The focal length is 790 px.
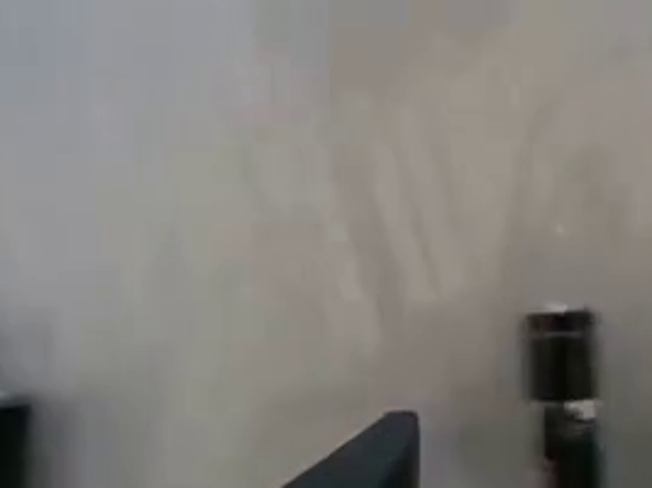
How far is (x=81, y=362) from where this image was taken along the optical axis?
12.7cm

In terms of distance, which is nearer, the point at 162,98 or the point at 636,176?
the point at 636,176

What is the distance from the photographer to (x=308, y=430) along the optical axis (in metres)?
0.115

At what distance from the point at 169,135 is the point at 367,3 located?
3.6 centimetres

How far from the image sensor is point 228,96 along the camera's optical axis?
12.5cm

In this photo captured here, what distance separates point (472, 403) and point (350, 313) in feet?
0.072

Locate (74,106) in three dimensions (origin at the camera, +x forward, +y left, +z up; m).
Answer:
(0.132, 0.038, 0.021)

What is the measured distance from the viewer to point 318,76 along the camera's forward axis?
0.121 m

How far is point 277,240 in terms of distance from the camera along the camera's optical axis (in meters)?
0.120

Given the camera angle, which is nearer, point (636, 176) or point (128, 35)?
point (636, 176)

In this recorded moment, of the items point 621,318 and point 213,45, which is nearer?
point 621,318

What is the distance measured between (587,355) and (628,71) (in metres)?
0.040

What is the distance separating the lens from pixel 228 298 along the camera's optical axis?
12.1cm

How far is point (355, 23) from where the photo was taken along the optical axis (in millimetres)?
120

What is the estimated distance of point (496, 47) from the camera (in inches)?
4.48

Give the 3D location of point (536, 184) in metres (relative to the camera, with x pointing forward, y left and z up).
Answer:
(0.110, -0.030, 0.009)

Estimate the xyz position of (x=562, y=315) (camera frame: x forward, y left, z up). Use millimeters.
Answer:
(106, -33, -10)

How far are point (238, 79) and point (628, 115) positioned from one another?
0.189 feet

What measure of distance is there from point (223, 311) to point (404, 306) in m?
0.027

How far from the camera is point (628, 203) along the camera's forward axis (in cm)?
10.6

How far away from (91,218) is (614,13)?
0.273ft
